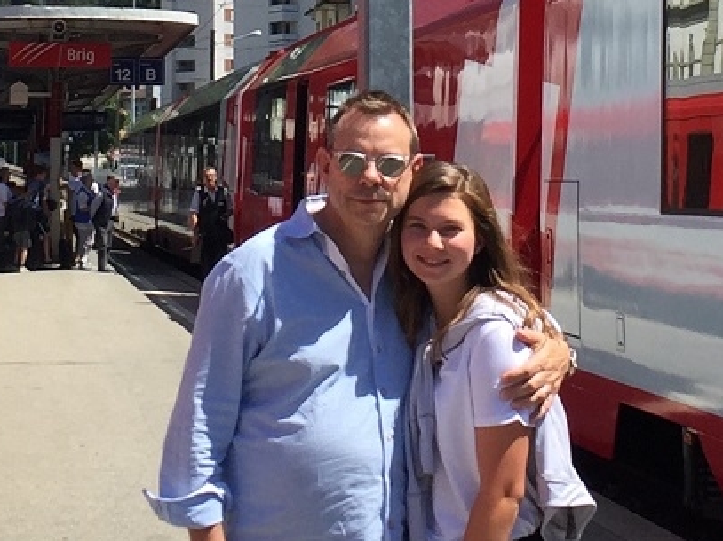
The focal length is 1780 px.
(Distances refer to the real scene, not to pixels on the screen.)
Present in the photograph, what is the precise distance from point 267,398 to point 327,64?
1384 centimetres

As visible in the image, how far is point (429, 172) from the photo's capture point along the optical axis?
3177mm

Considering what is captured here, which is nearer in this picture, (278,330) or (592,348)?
(278,330)

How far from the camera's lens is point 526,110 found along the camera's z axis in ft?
31.7

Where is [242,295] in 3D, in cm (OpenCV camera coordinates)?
(-21, 4, 315)

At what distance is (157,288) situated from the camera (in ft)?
77.0

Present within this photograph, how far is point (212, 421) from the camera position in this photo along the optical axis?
3142 millimetres

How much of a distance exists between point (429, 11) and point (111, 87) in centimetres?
2517

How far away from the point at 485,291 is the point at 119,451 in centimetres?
715

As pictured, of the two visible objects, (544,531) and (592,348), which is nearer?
(544,531)

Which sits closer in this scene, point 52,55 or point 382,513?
point 382,513

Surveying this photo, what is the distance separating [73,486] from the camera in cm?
903

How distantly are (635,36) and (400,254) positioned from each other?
16.3 feet

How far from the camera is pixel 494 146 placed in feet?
33.2

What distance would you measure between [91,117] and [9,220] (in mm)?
9825

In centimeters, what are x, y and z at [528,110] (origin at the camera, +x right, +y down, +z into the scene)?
(90, -86, 966)

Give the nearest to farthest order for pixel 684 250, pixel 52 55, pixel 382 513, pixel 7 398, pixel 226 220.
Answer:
pixel 382 513 < pixel 684 250 < pixel 7 398 < pixel 226 220 < pixel 52 55

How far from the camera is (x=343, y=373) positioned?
10.3 ft

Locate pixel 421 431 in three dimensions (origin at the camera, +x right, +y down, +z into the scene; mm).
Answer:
(108, 289, 3177)

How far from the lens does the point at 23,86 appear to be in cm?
3255

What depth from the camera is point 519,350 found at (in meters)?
3.06

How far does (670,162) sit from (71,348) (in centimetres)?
847

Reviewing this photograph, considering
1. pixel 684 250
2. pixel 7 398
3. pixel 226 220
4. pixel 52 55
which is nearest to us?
pixel 684 250
